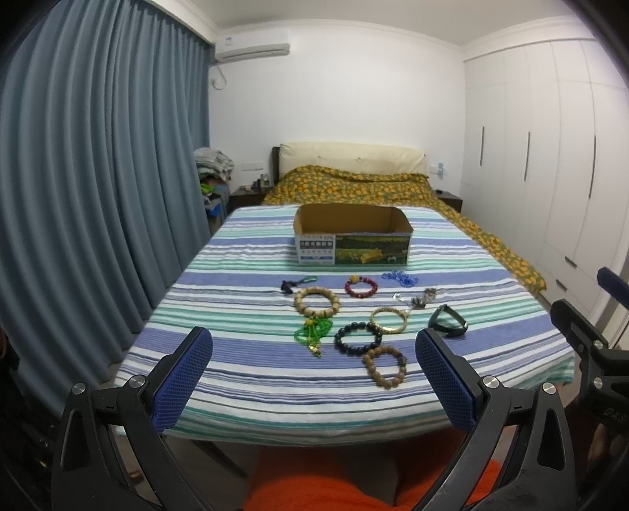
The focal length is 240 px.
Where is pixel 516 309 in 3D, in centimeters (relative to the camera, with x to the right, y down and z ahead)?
(45.4, 10.9, 38.9)

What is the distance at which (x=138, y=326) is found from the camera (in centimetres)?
128.3

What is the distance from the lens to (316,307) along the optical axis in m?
0.44

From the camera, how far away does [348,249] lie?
0.56 metres

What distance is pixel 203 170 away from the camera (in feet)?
7.23

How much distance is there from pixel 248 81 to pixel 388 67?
1616 mm

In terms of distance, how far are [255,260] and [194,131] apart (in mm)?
2328

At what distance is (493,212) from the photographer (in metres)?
2.06

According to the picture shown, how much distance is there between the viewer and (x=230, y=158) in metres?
2.58

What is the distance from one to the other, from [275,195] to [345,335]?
205.5 centimetres

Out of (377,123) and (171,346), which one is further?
(377,123)

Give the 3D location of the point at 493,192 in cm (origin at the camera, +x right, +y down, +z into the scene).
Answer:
(196.5, -74.0, 201.0)

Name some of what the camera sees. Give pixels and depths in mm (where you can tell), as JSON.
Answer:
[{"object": "red bead bracelet", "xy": [361, 286]}, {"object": "orange-patterned quilt", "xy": [354, 189], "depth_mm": 2292}, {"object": "striped bed cover", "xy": [244, 354], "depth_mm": 345}, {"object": "open cardboard box", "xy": [352, 242], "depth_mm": 550}, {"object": "gold bangle", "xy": [388, 320]}, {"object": "blue curtain", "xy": [98, 197]}]

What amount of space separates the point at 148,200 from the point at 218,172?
3.394ft

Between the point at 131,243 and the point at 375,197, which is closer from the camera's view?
the point at 131,243

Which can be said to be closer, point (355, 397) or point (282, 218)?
point (355, 397)

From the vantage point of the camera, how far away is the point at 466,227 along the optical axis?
60.99 inches

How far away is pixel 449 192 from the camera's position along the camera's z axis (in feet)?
8.95
